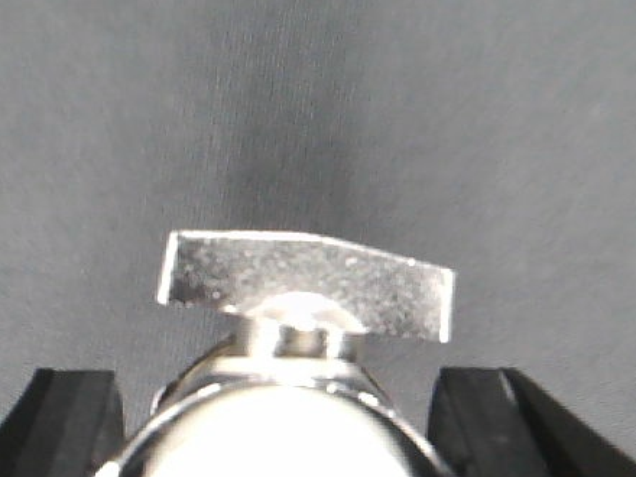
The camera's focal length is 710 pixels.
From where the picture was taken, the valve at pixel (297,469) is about 8.7 centimetres away.
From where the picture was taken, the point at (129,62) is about 33.3 centimetres away.
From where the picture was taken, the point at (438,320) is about 12.5 centimetres away.
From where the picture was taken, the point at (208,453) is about 8.8 centimetres away.
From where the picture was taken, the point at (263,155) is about 33.4 centimetres away.
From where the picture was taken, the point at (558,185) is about 34.4 centimetres away.
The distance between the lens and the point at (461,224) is 33.7 centimetres.
